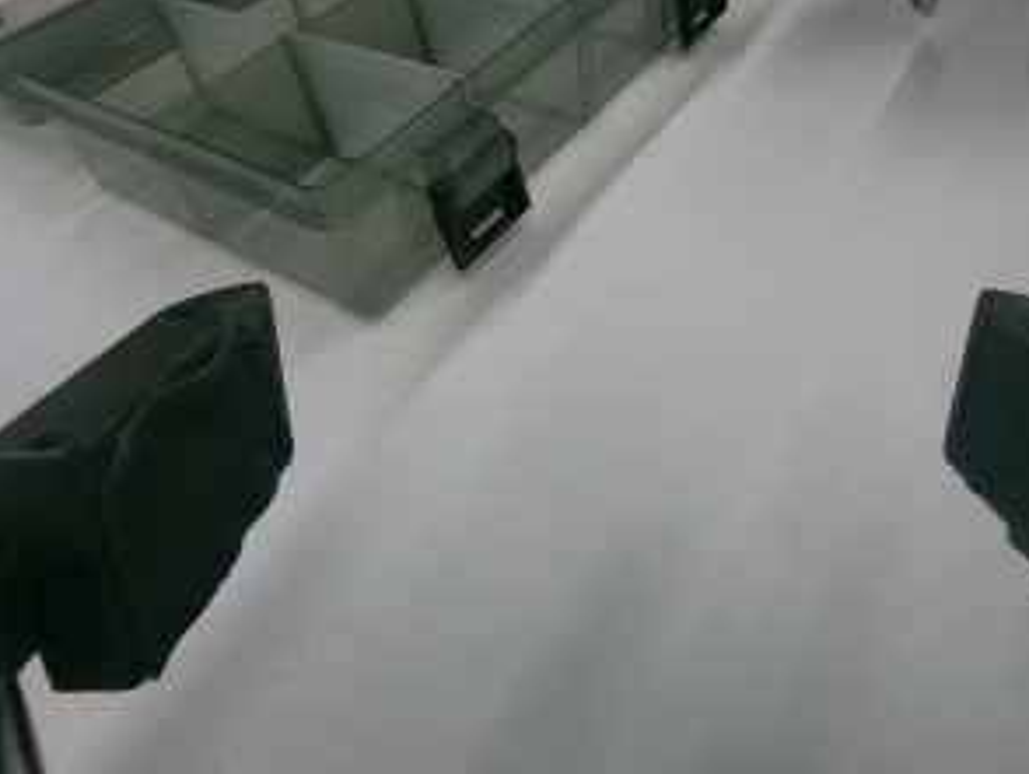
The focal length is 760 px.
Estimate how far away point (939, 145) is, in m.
0.209
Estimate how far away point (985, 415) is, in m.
0.085
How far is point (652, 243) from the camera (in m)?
0.196
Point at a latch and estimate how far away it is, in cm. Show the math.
Location: (474, 169)
Opposite edges: (462, 129), (491, 244)
Size in the image = √((491 - 462)² + (244 - 129)²) = 119 px
Physical size ≈ 3.0 cm
Distance = focal length × physical size / size in the image = 760 × 3.0 / 119 = 19.2 cm
